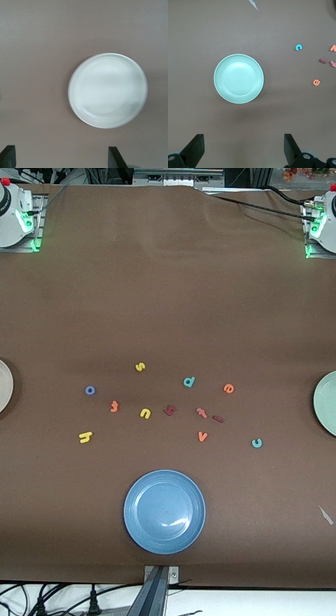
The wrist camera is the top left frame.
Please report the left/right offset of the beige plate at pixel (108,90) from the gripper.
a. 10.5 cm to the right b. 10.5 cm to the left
a
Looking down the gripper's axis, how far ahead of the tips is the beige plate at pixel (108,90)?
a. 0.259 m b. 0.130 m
a
